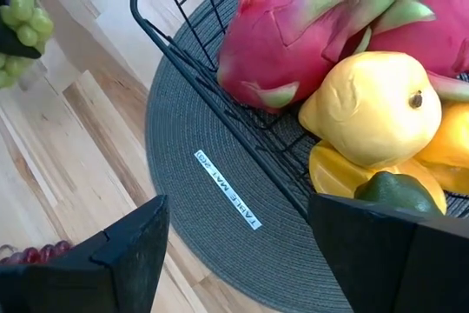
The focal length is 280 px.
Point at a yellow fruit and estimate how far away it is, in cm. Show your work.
Pixel: (371, 111)
Endpoints: (330, 70), (425, 145)
Span in the image = sqrt((425 - 330)^2 + (145 - 70)^2) = 121 px
True span ≈ 7.3 cm
Depth = focal length * true span / span in the image = 280 * 7.3 / 121 = 16.9 cm
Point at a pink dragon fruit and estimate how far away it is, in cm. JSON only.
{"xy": [287, 37], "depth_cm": 18.8}
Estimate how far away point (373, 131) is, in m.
0.167
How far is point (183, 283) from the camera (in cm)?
28.3
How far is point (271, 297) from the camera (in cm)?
26.4
